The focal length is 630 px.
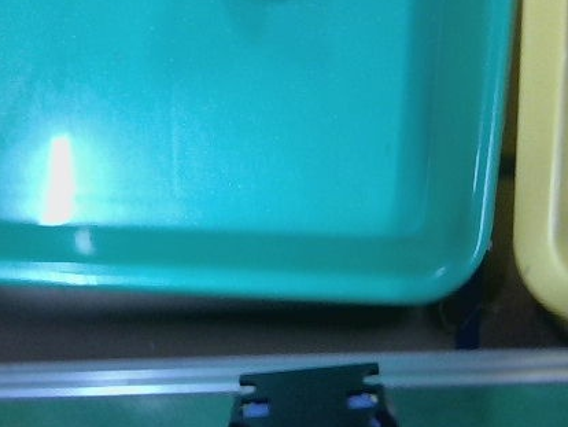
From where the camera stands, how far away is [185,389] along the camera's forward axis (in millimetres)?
214

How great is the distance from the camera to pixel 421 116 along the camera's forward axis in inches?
9.98

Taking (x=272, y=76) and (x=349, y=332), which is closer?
(x=272, y=76)

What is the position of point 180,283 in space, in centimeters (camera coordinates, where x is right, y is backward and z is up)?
(-4.1, -25.0, -2.8)

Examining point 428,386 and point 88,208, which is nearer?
point 428,386

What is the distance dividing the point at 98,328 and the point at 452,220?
16.2 cm

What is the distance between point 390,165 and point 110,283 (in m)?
0.12

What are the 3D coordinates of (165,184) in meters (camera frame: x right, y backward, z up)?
(-0.050, -0.267, 0.012)

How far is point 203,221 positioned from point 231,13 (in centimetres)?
8.4

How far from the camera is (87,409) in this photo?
218mm

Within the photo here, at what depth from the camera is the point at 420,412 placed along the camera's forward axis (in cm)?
21.0

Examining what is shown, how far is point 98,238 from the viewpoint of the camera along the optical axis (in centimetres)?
26.8

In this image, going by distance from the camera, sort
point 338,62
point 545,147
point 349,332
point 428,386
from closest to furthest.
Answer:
point 428,386 < point 545,147 < point 338,62 < point 349,332

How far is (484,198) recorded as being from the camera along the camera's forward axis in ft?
0.78

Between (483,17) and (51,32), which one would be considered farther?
(51,32)

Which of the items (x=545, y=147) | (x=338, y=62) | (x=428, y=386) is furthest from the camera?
(x=338, y=62)

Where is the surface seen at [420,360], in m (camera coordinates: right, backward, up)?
(0.048, -0.223, -0.052)

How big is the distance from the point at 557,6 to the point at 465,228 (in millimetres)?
82

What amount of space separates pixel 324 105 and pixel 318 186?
3.3cm

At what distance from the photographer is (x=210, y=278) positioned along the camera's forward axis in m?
0.25

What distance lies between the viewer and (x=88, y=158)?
0.27 metres

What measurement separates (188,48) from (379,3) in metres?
0.08

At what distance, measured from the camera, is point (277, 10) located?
25.2 centimetres
